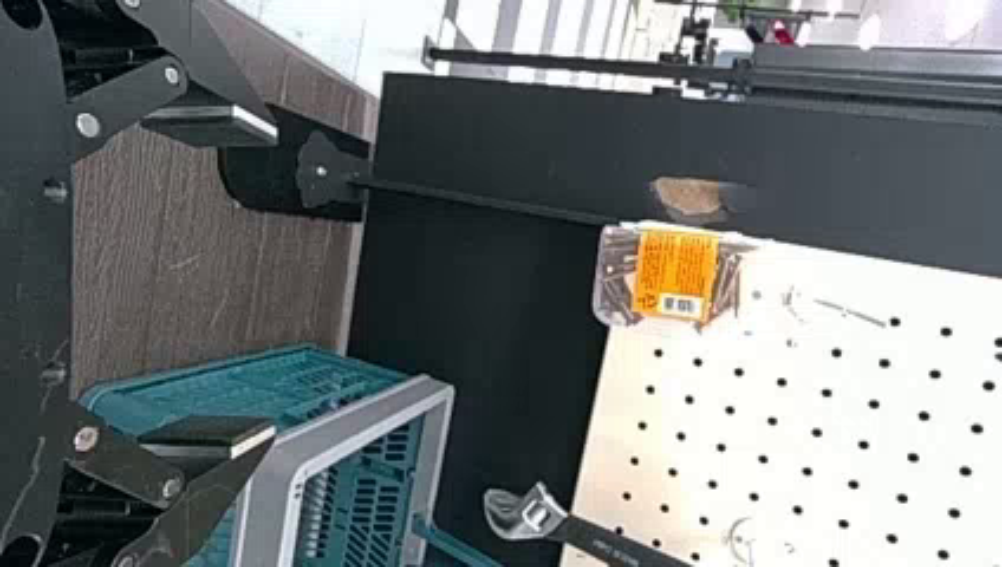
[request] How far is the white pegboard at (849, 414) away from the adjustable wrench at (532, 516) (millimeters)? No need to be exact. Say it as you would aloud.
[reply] Two hundred thirty-one millimetres.
